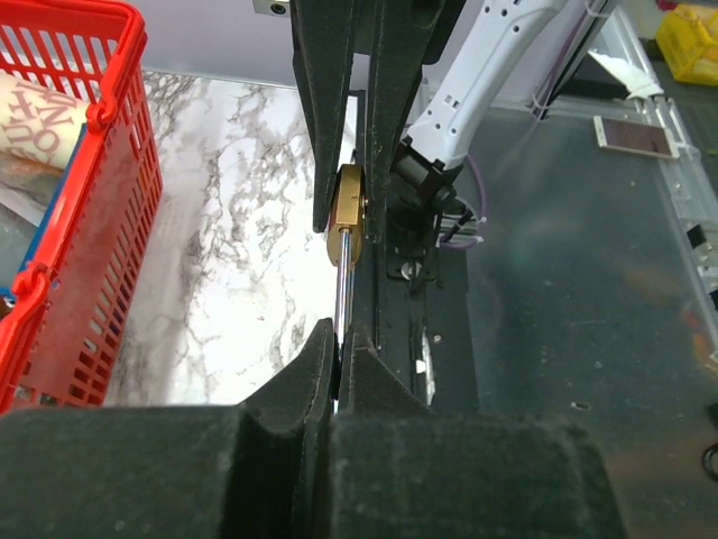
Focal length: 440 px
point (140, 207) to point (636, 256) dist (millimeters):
703
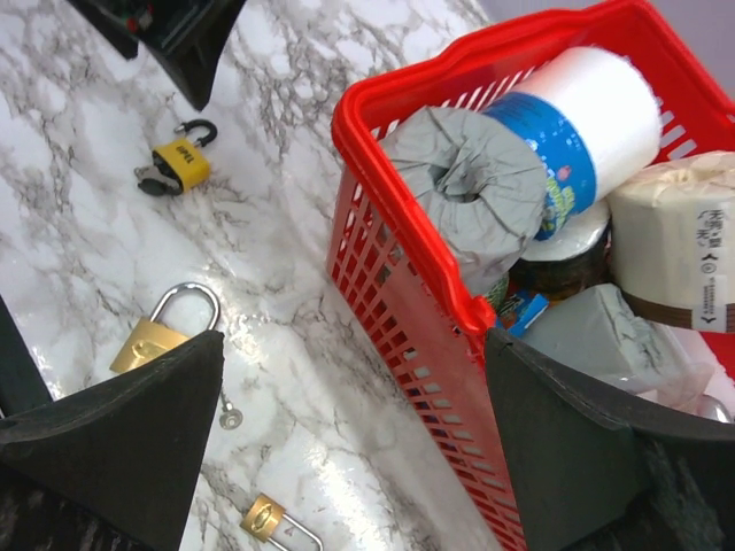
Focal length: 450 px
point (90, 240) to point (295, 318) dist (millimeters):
203
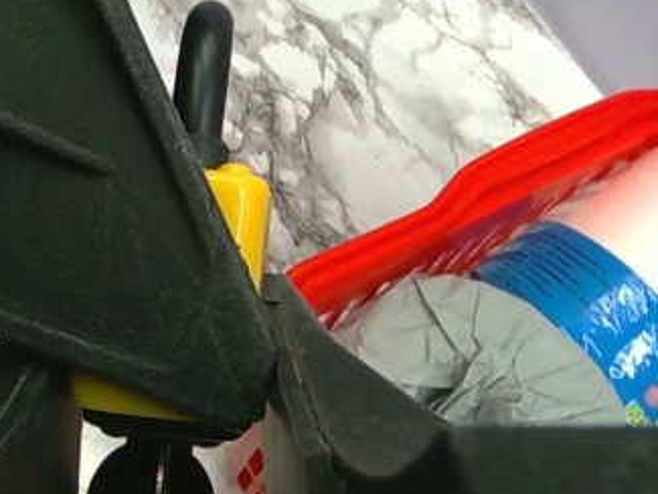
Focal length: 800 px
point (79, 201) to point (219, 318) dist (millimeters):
25
